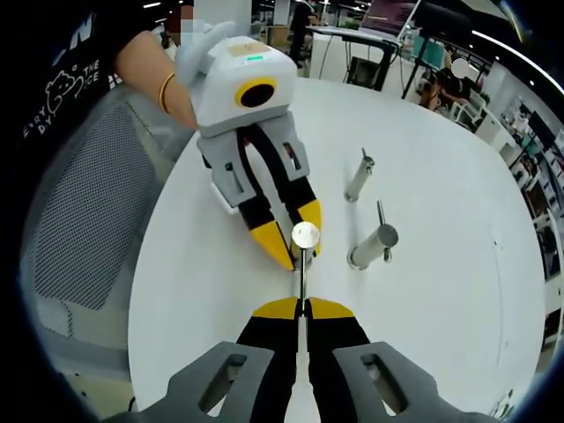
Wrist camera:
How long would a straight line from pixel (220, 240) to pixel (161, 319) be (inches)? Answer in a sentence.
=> The vector from pixel (220, 240) to pixel (161, 319) has a length of 4.6 inches.
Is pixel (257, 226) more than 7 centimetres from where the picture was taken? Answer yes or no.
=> Yes.
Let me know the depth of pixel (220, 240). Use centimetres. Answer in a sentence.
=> Pixel (220, 240) lies at roughly 18.8 centimetres from the camera.
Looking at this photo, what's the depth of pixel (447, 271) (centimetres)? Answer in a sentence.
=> Looking through the camera, pixel (447, 271) is about 17.9 centimetres away.
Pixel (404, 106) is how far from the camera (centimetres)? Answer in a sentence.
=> Measured from the camera, pixel (404, 106) is 40.8 centimetres away.
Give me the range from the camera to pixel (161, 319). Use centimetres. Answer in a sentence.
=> The camera sees pixel (161, 319) at a depth of 13.7 centimetres.
